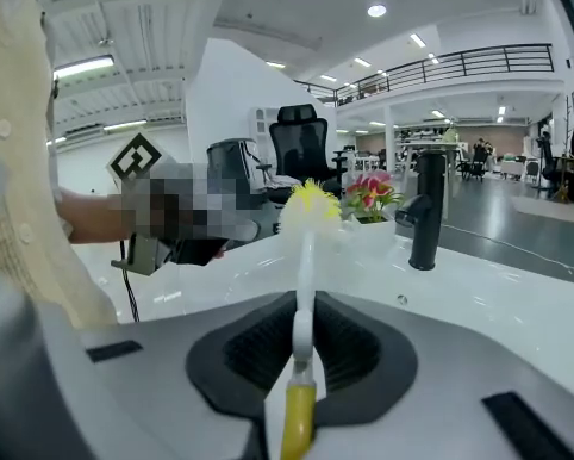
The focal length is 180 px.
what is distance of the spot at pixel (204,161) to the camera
About 275.9 cm
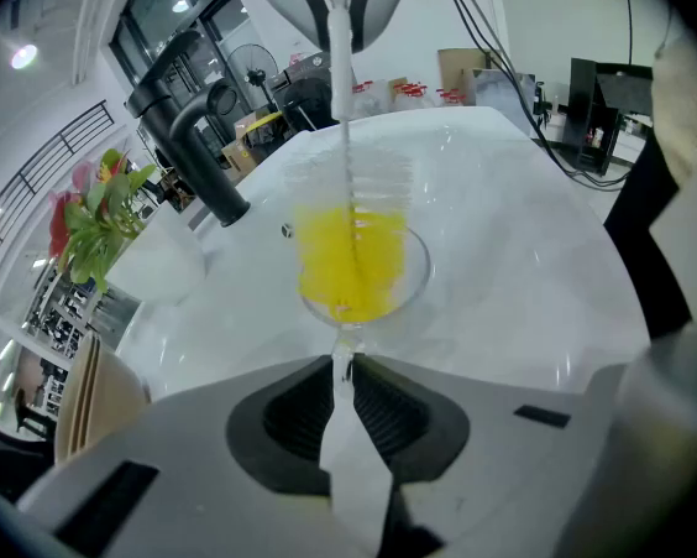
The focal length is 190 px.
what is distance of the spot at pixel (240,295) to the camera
About 12.9 cm
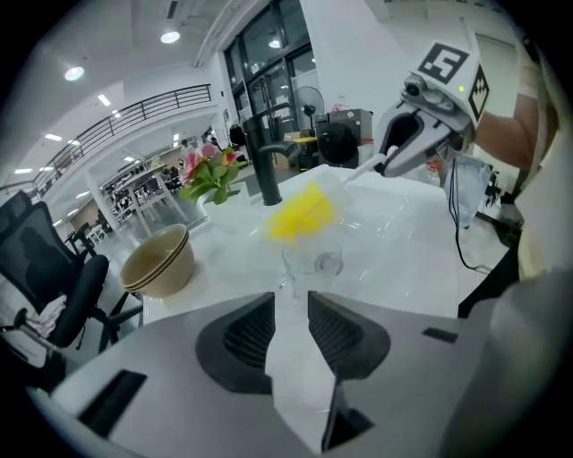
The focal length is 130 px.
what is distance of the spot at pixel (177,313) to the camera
About 12.0 cm
